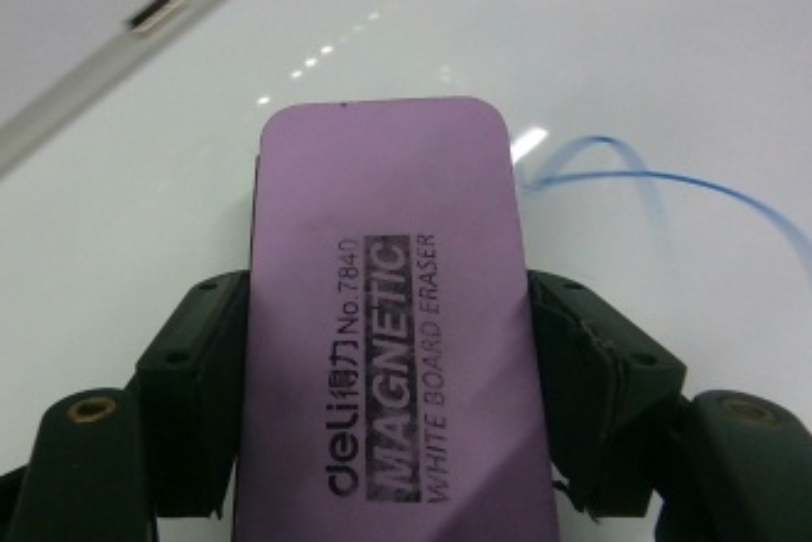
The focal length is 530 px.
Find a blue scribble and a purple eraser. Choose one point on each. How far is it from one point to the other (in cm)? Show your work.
Blue scribble: at (548, 177), depth ~ 12.8 cm
Purple eraser: at (396, 496), depth ~ 7.4 cm
Offset in the image plane ~ 7.1 cm
Depth offset = 12.8 - 7.4 = 5.4 cm
Straight-line distance = sqrt(offset in the image plane**2 + depth offset**2) = sqrt(7.1**2 + 5.4**2) = 8.9 cm
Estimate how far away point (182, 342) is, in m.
0.071
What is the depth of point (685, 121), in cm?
12.7
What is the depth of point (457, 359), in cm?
7.9
